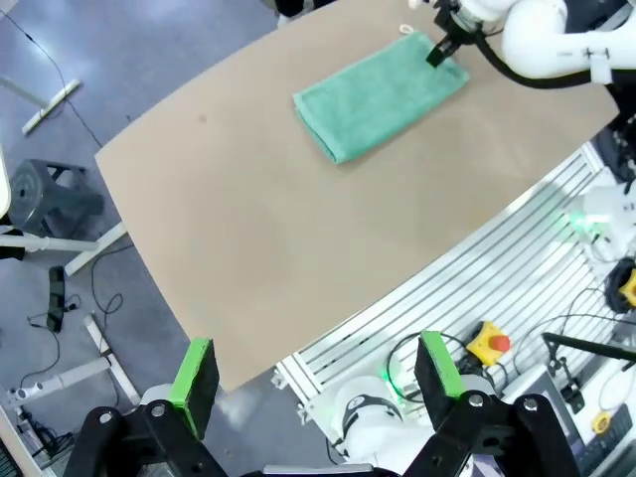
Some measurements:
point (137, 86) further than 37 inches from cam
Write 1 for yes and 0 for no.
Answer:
1
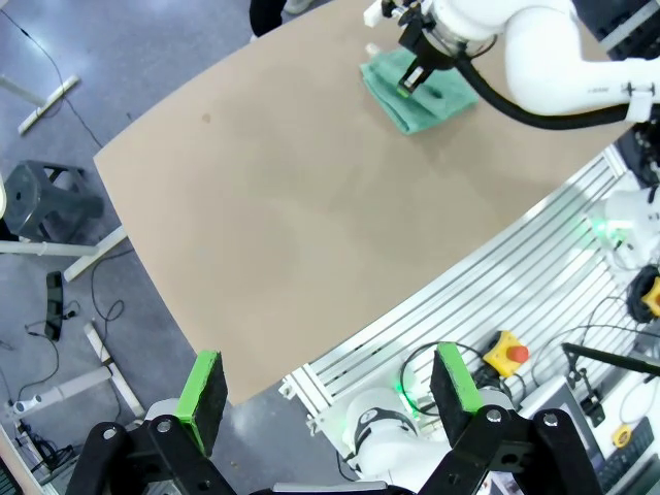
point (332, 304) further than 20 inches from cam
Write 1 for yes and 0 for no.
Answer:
1
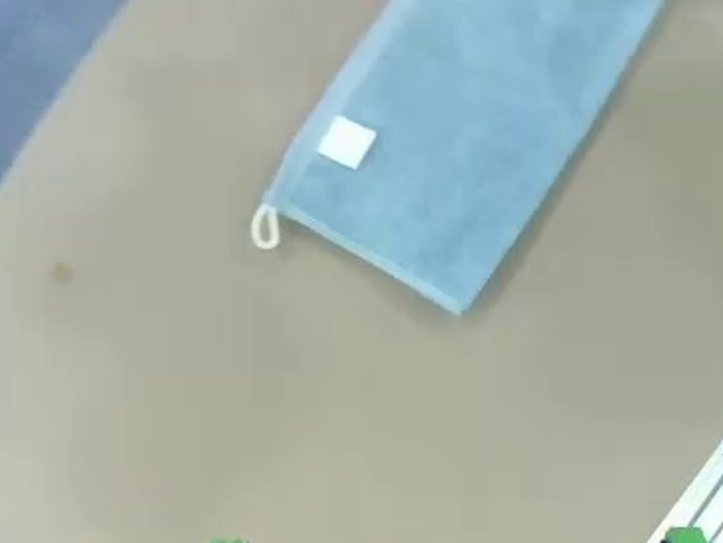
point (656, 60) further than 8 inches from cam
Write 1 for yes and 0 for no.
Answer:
1
